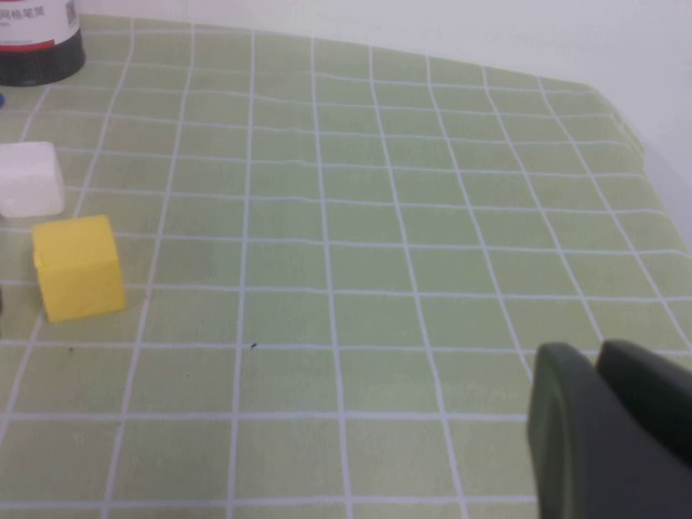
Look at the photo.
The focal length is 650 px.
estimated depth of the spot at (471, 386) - 326mm.
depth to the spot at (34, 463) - 267mm.
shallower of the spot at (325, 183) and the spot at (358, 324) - The spot at (358, 324).
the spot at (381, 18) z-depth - 566mm.
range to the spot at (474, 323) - 359mm.
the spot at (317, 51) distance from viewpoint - 580mm.
